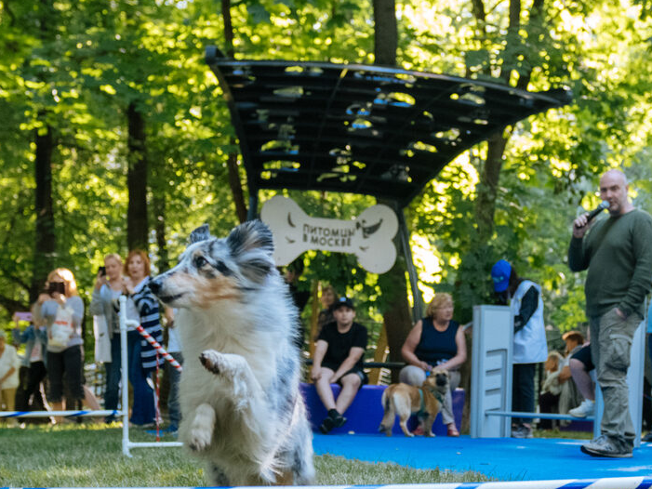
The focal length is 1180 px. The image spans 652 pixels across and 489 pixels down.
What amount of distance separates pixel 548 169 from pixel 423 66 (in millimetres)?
3565

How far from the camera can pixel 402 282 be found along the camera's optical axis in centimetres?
1660

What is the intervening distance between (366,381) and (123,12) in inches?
315

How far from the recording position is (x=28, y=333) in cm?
2090

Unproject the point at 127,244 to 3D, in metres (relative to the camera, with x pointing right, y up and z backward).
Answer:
(-4.18, -0.02, -25.46)

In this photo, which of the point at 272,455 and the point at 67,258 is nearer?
the point at 272,455

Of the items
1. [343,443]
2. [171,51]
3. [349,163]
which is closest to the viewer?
[343,443]

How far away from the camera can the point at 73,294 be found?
16184 millimetres

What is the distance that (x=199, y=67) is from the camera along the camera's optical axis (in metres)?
20.4

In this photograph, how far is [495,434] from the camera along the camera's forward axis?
14.0 metres

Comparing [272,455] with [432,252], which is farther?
[432,252]

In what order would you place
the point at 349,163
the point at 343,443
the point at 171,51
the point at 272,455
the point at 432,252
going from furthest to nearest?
the point at 432,252
the point at 171,51
the point at 349,163
the point at 343,443
the point at 272,455

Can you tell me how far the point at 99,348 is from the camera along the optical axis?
15.6 meters

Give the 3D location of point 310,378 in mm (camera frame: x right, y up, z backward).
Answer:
(-189, -1688, -14833)

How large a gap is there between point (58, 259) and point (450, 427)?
1366 centimetres

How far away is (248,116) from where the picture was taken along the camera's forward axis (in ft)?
48.0

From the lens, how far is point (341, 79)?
1321 cm

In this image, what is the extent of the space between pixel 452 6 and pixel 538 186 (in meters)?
4.15

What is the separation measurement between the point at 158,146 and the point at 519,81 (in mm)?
9708

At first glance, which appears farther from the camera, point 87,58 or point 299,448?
point 87,58

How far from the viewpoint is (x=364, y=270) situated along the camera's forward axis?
2007 cm

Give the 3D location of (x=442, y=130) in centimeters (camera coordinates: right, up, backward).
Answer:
(144, 141, -1453)

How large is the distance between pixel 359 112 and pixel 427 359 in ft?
10.4
